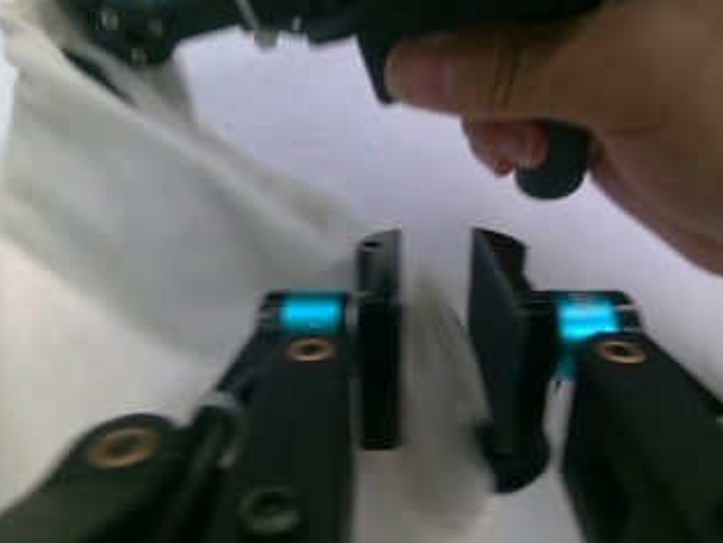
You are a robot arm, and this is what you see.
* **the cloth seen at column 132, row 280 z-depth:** 16 cm
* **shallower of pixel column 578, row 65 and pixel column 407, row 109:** Pixel column 578, row 65
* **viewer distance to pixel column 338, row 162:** 21 cm
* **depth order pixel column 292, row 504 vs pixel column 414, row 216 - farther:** Pixel column 414, row 216
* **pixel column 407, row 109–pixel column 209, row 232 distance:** 12 cm
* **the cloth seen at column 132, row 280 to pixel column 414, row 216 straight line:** 11 cm
